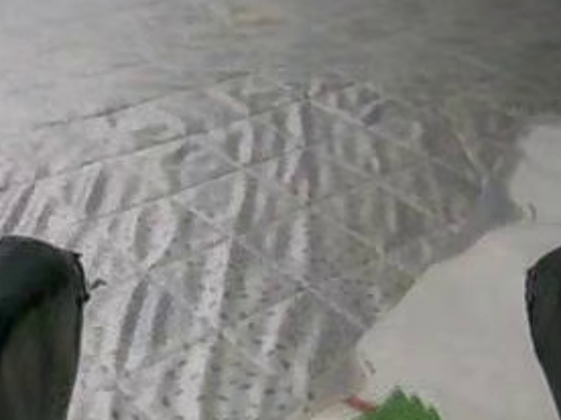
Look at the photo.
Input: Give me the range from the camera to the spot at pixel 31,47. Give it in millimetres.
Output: About 1084mm.
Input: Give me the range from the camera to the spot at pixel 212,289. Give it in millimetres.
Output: About 710mm.
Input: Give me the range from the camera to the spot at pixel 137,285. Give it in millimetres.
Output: About 706mm.
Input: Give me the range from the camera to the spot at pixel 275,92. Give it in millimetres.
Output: About 1028mm.
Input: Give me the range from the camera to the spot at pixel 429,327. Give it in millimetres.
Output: About 496mm.
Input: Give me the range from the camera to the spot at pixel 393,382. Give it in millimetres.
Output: About 456mm.
